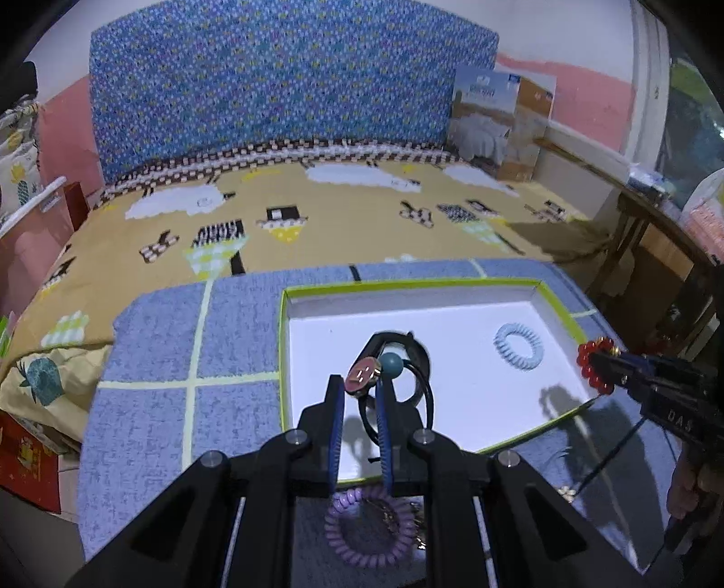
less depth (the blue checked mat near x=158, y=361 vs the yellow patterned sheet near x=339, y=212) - The blue checked mat
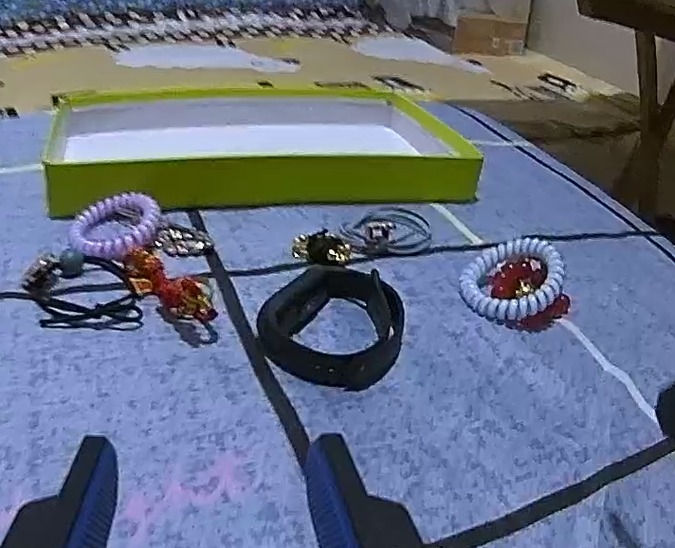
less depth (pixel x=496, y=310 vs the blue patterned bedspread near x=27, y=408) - The blue patterned bedspread near x=27, y=408
